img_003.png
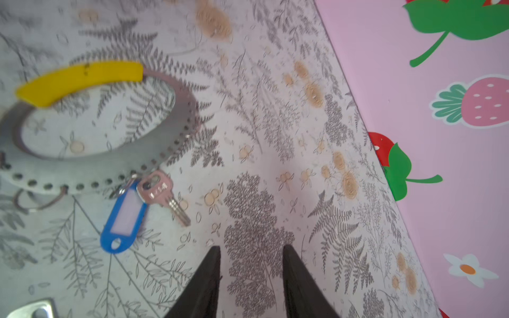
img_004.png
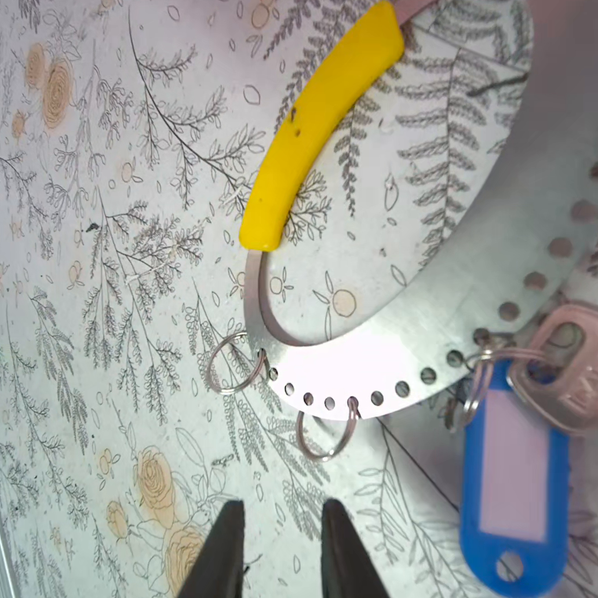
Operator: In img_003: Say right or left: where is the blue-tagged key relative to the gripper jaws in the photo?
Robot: left
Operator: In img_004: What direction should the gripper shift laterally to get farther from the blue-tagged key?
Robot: left
